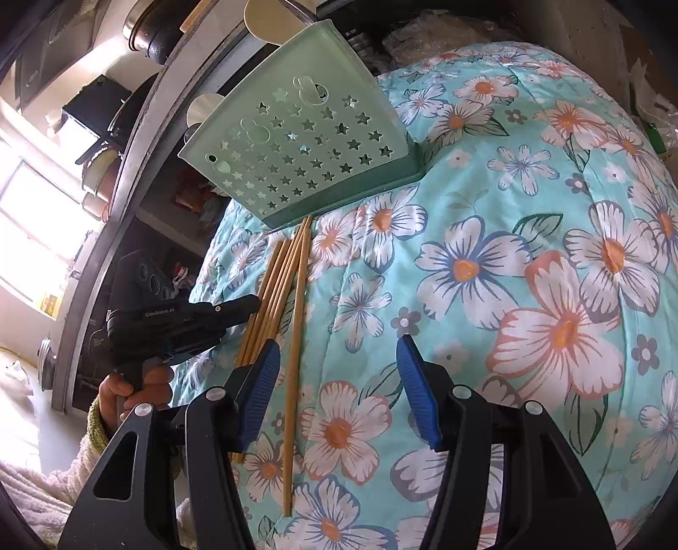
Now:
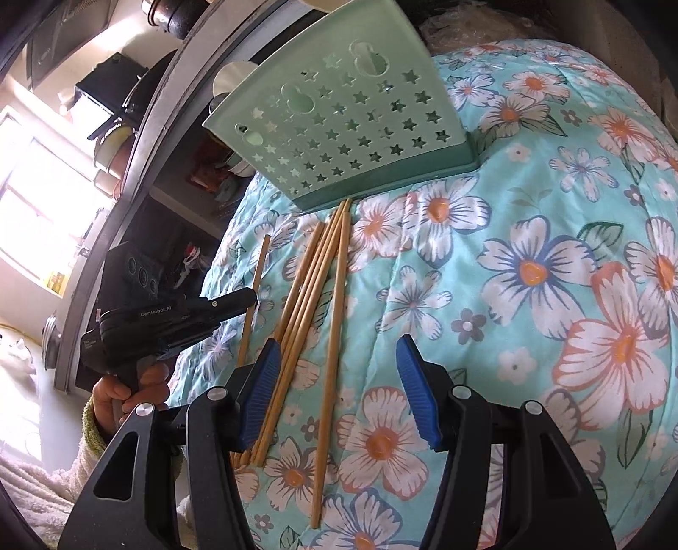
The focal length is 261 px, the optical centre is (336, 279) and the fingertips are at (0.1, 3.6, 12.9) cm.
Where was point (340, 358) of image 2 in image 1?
[301, 358]
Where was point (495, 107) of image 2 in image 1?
[444, 116]
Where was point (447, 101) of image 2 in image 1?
[389, 119]
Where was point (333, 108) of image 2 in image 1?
[286, 136]
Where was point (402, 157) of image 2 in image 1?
[353, 174]
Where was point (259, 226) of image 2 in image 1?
[235, 245]
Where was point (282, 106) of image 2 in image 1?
[243, 137]
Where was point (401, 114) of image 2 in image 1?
[345, 136]
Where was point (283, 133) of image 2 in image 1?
[246, 160]
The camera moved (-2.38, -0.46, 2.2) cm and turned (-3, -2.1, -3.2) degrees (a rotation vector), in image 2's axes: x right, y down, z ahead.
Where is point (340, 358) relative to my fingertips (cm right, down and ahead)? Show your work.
Match in image 1: (301, 358)
Lens distortion: small
Corrected for the turn = (301, 358) rotated by (3, 2.1, 3.2) degrees = (307, 341)
Shift in x = 307 - 340 = -33 px
Pixels from centre = 307 - 336 = -29 px
Depth = (focal length · move right - pixels from centre · move ahead) / shift = (261 · (-2.38) - (-29) · 2.2) / (-33) = (-621.18 - (-63.8)) / (-33) = -557.38 / (-33) = 16.9 cm
Right of the camera ≈ 0.3 cm
Down from the camera ≈ 5.3 cm
From the fingertips = (right, down, depth) - fingertips = (0.3, 5.3, 16.9) - (0.1, 3.6, 12.9) = (0.2, 1.7, 4.0) cm
Would the fingertips close on that exact spot? no
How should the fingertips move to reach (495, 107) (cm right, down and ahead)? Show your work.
Match in image 1: (444, 116)
Lens distortion: too large to triangulate
Depth ≈ 15.7 cm
Right of the camera ≈ 13.9 cm
Down from the camera ≈ -15.0 cm
From the fingertips = (right, down, depth) - fingertips = (13.9, -15.0, 15.7) - (0.1, 3.6, 12.9) = (13.8, -18.6, 2.8) cm
Would the fingertips close on that exact spot? no
